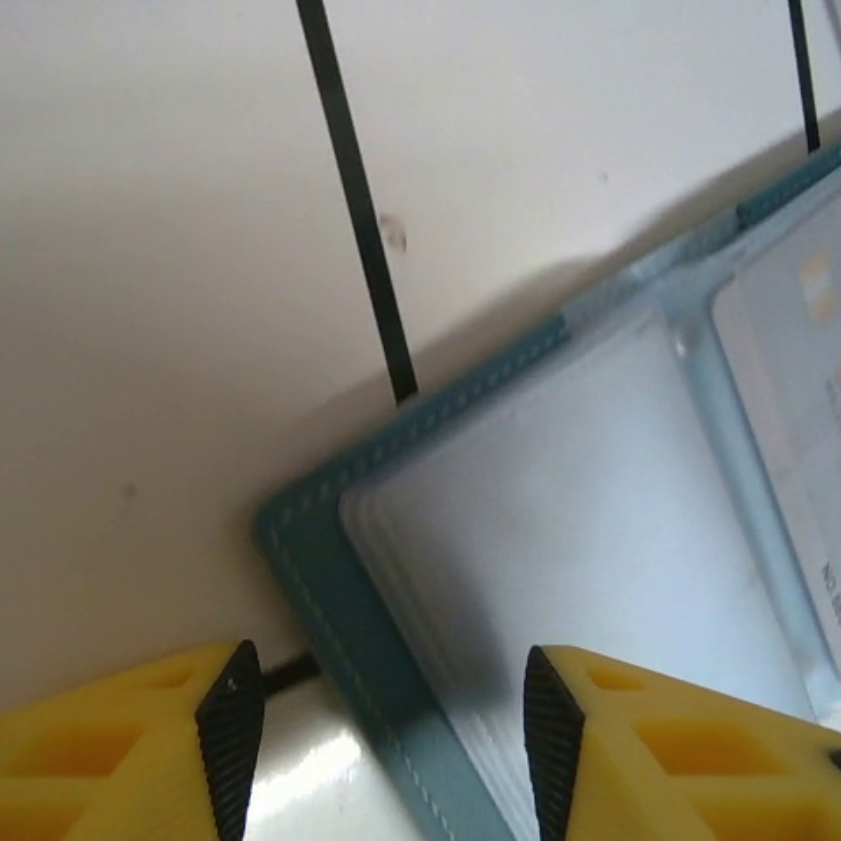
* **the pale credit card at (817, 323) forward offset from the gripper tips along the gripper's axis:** 57 mm
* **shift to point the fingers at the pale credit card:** 81 mm to the right, 31 mm up
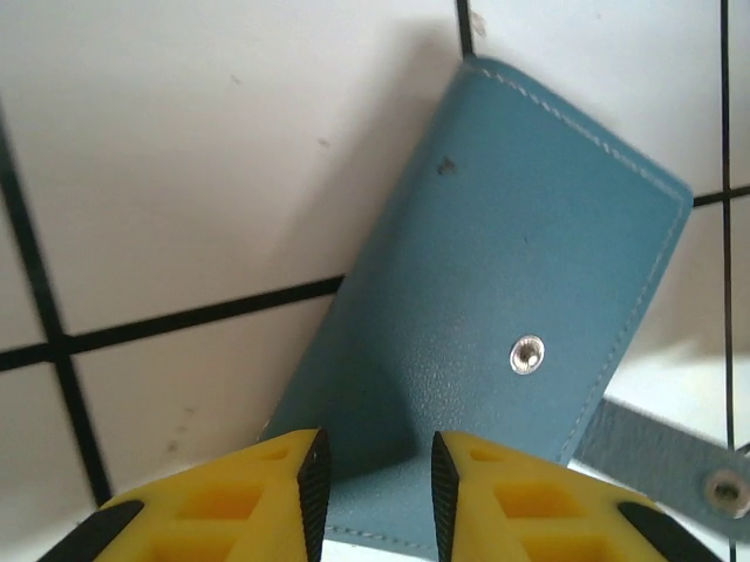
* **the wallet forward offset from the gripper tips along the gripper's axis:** 18 mm
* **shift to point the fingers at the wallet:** 23 mm to the right, 22 mm up
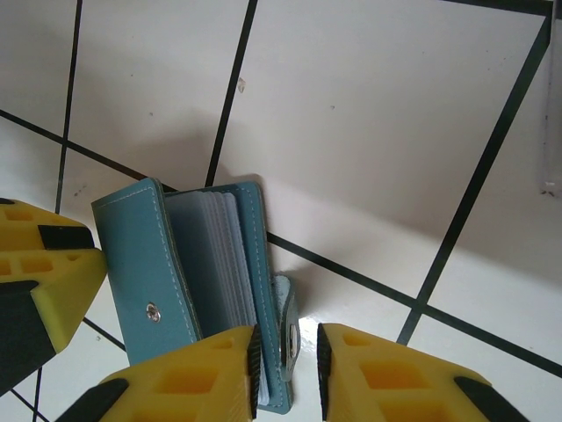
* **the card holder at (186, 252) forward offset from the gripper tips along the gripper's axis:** 51 mm
